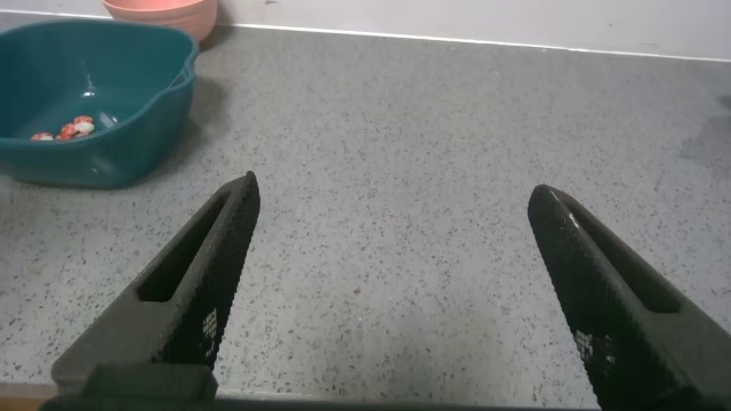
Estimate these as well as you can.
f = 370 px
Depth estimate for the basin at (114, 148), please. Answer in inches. 12.2 inches
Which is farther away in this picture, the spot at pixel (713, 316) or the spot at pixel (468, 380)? The spot at pixel (713, 316)
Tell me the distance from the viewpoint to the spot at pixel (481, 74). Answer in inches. 21.6 inches
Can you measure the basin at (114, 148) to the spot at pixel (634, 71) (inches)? 28.1 inches
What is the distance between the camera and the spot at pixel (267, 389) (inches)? 9.4 inches
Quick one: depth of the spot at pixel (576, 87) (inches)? 21.1 inches
